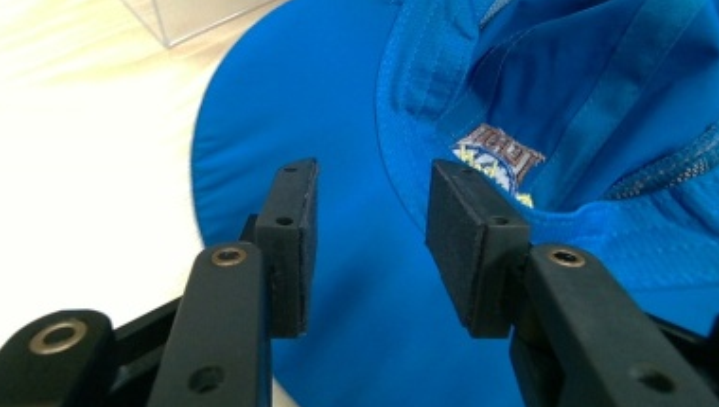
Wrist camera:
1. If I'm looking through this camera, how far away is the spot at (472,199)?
Around 8.6 cm
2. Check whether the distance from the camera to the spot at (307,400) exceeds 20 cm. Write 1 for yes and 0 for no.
0
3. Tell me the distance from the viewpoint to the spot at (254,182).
Around 14.1 cm
